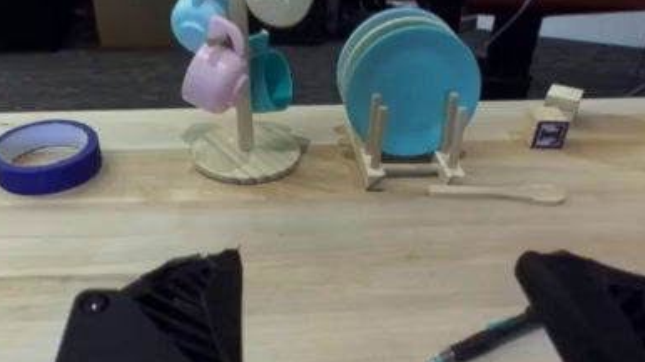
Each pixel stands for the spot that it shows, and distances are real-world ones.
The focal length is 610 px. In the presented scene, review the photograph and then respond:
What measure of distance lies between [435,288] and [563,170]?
215mm

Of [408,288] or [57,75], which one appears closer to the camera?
[408,288]

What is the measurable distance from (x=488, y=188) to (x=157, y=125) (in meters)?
0.327

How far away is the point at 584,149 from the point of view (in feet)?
2.024

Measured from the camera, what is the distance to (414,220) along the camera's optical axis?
505 mm

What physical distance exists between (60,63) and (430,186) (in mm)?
2896

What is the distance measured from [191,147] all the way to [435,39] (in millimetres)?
242

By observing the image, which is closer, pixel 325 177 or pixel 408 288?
pixel 408 288

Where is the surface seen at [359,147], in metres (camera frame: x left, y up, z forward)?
(-0.033, 0.030, 0.567)

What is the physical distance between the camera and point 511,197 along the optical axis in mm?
537

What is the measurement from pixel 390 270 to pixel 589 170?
242 mm

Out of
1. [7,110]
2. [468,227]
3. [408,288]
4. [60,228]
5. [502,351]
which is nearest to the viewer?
[502,351]

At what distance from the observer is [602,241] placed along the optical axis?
1.624 ft

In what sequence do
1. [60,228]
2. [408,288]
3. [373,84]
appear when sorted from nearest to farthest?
[408,288] → [60,228] → [373,84]

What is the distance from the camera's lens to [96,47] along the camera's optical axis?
3207 millimetres

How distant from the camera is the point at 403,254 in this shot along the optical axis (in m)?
0.466

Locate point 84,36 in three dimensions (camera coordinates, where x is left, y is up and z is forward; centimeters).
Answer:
(134.0, 82.1, 334.2)

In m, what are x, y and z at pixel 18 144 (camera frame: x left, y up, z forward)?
(0.289, 0.036, 0.553)

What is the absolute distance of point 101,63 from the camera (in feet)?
9.892

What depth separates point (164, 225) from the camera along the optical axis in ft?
1.569

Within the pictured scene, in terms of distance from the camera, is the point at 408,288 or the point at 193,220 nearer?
the point at 408,288

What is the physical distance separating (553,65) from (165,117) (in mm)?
2799

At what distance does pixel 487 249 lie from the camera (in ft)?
1.569
